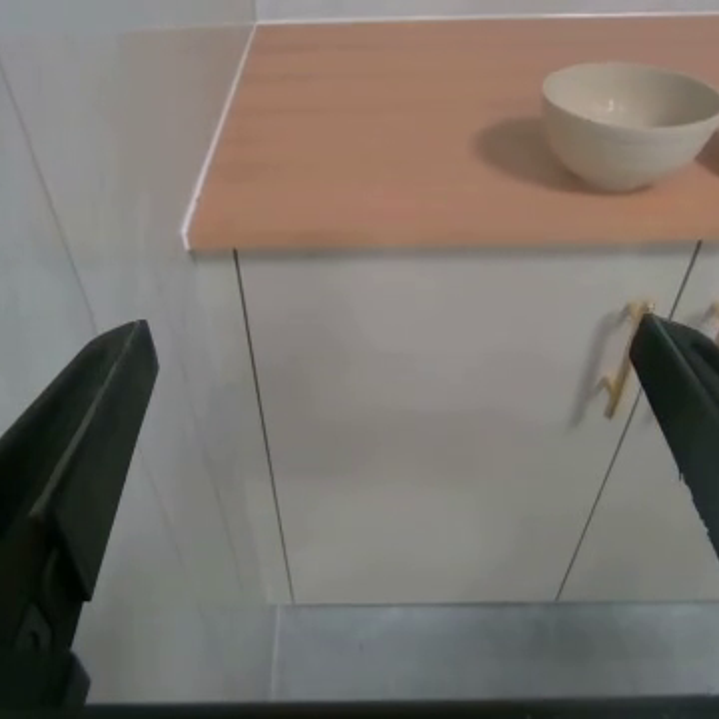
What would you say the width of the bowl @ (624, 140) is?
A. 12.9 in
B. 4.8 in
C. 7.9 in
B
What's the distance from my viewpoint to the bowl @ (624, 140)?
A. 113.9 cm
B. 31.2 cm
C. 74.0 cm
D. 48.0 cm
D
